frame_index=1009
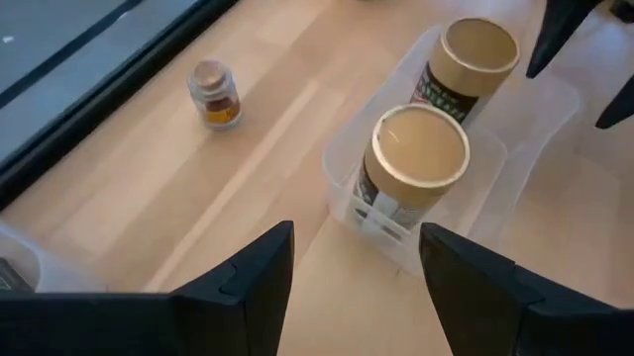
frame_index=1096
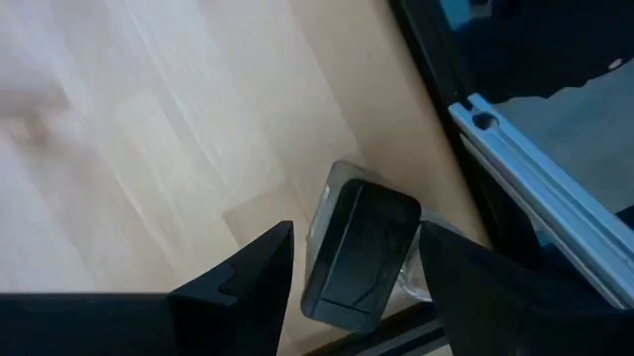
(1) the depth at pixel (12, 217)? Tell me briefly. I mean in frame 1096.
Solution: That's 194 millimetres.
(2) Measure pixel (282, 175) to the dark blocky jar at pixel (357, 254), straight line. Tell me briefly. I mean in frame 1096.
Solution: roughly 87 millimetres
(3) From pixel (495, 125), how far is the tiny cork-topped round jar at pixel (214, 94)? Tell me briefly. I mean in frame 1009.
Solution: Somewhere around 288 millimetres.
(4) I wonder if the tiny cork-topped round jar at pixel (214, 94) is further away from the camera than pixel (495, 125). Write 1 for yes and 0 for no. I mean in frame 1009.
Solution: 0
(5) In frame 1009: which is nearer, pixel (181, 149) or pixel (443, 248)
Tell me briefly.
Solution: Closer: pixel (443, 248)
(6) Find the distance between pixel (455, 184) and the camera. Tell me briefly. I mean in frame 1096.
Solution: Depth: 198 millimetres.
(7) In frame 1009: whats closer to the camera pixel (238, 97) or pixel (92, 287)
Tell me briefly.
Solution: Pixel (92, 287) sits closer.
